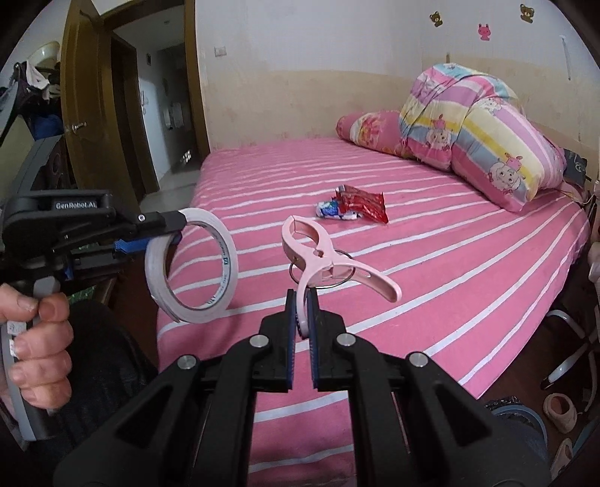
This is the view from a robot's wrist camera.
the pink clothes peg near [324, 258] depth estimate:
14 cm
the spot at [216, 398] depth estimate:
5 cm
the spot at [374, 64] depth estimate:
155 cm
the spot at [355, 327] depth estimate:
24 cm
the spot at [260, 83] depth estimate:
142 cm
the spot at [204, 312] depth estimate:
18 cm
